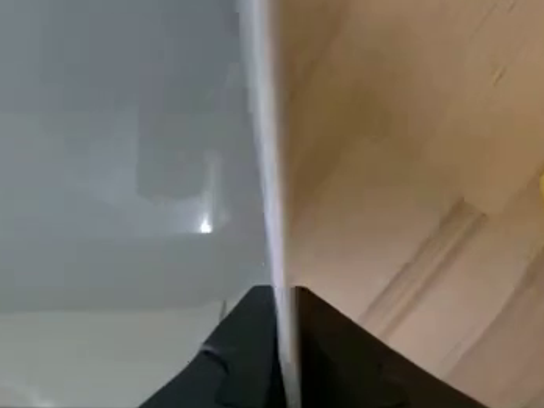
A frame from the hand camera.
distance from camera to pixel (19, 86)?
15.0 cm
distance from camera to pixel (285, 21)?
13.5 cm
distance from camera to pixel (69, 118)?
15.2 cm
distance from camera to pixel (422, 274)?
15.0 cm
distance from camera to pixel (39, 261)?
17.1 cm
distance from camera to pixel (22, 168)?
15.9 cm
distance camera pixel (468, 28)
13.0 cm
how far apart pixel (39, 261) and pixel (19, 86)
6.0 cm
